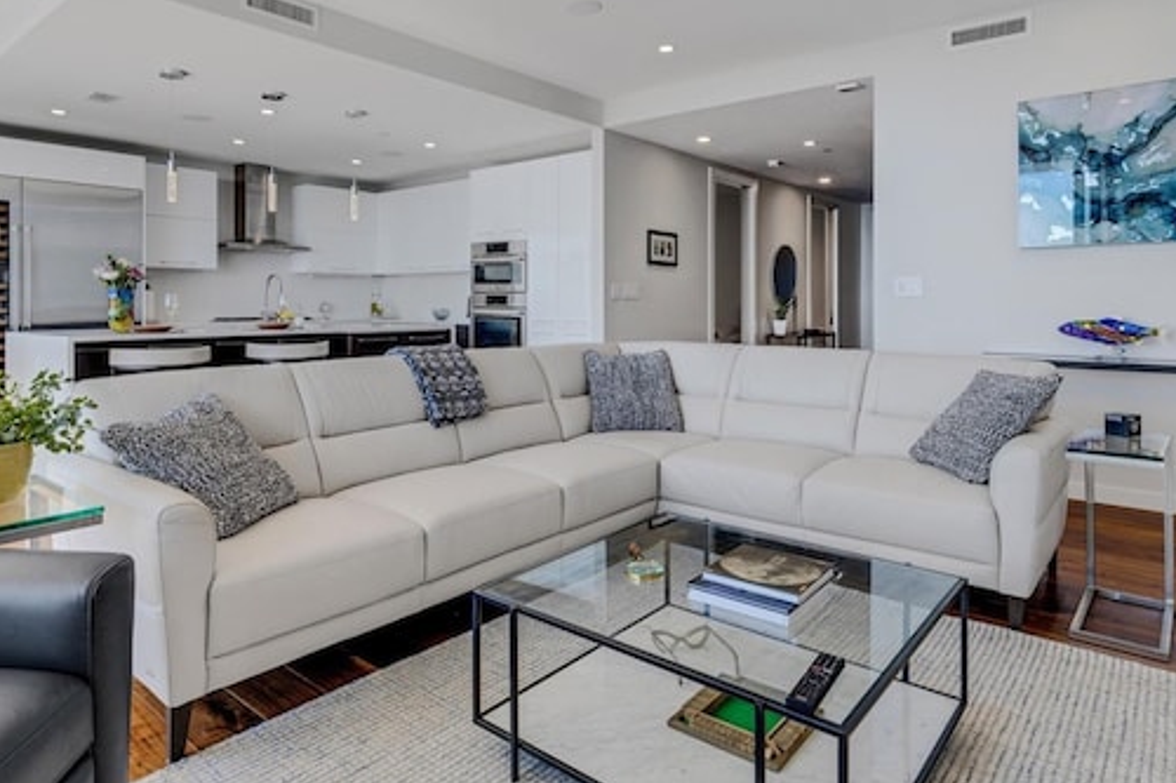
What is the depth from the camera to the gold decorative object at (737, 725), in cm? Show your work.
Edge pixels: (683, 703), (797, 751)
True size across the view ~ 28.1 cm
Apparent size = sqrt((797 - 683)**2 + (751 - 703)**2) = 124 px
Focal length ~ 730 px
Depth = focal length * true size / apparent size = 730 * 28.1 / 124 = 165.4 cm
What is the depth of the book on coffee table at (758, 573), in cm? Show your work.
Edge pixels: (709, 561), (824, 585)
True size across the view ~ 30.4 cm
Apparent size = sqrt((824 - 709)**2 + (585 - 561)**2) = 117 px
Depth = focal length * true size / apparent size = 730 * 30.4 / 117 = 189.7 cm
